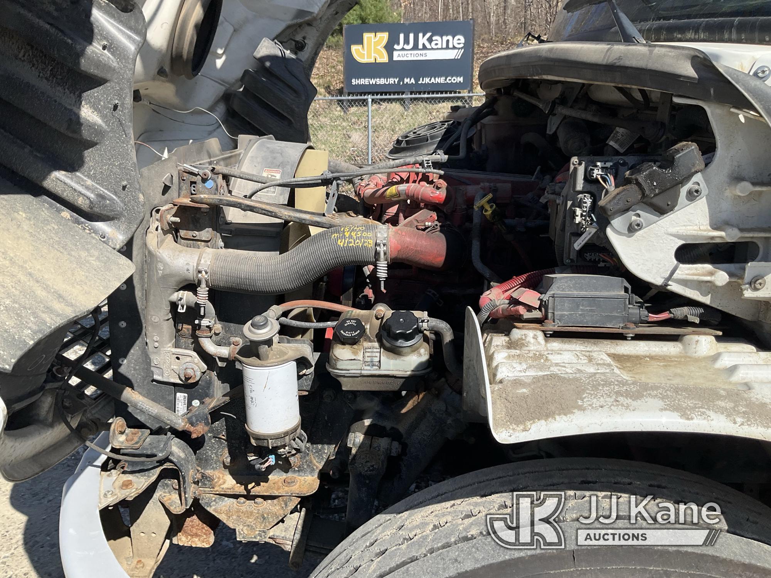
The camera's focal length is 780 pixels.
Q1. Is the red intake tube seen at (404, 193) nearer the camera than the engine air intake hose seen at (325, 256), or is it the reverse?
A1. the engine air intake hose

Q2. how long is the rusted metal plate seen at (620, 330)
Use feet.
A2. 1.2 ft

Q3. Compute the depth of the black electrical box seen at (590, 301) in camera coordinates. Use feet.
A3. 4.6 ft

Q4. The metal clamp seen at (381, 255) — real length in feet?
A4. 0.4 ft

Q5. Range to the rusted metal plate seen at (620, 330) in feet?
A5. 4.6 ft

